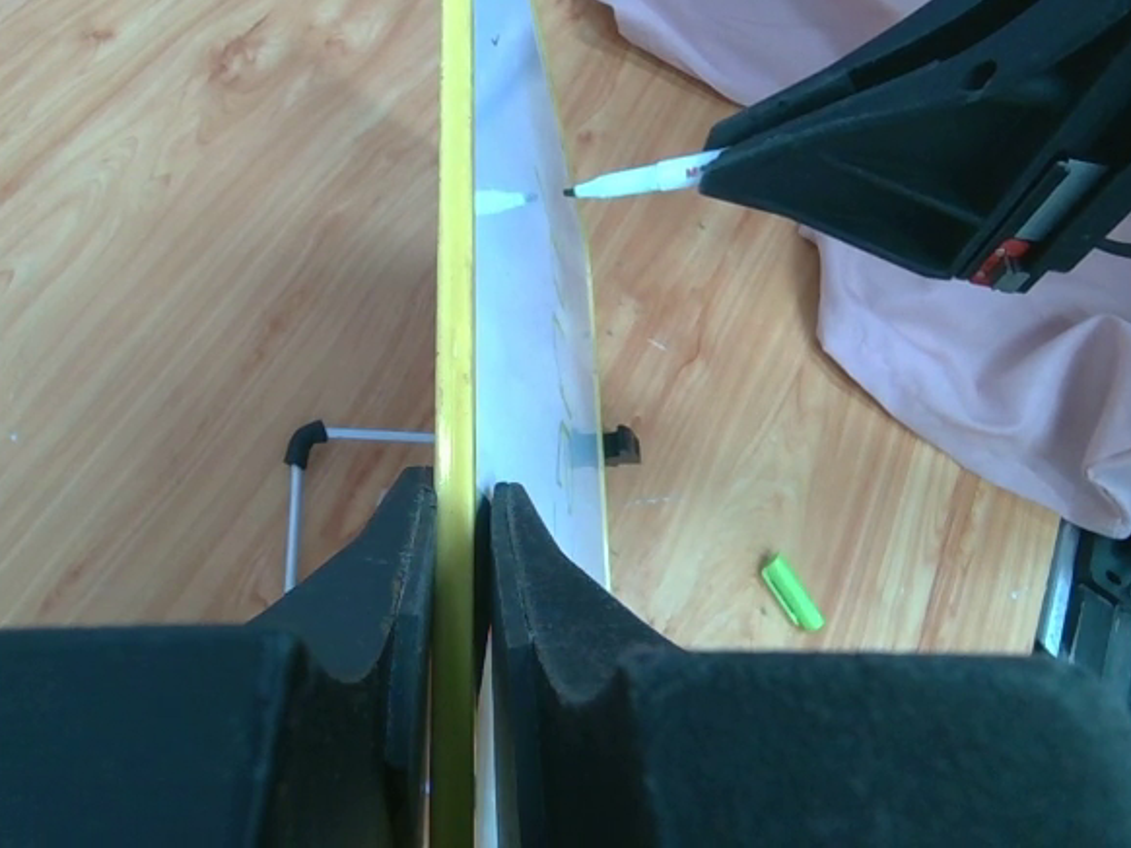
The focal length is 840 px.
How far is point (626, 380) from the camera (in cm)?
45.6
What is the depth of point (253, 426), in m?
0.391
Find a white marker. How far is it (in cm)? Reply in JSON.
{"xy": [673, 176], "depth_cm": 26.6}
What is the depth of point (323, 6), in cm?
49.0
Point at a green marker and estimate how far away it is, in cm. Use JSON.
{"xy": [782, 580], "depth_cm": 42.9}
